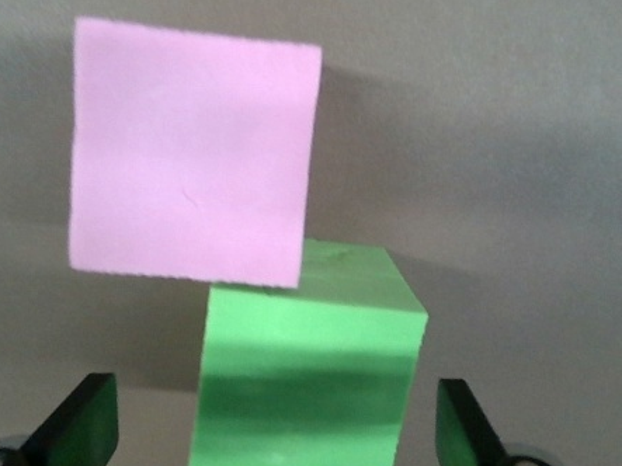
Question: the move, not forward, that aims the claw at the purple-pink block at <193, 134>? Reply in plain English.
Answer: 0.7 inches left and 3.2 inches up.

Question: the move, not forward, that aims the claw at the green block at <309, 365>? Reply in plain English.
Answer: 0.4 inches right and 0.7 inches up.

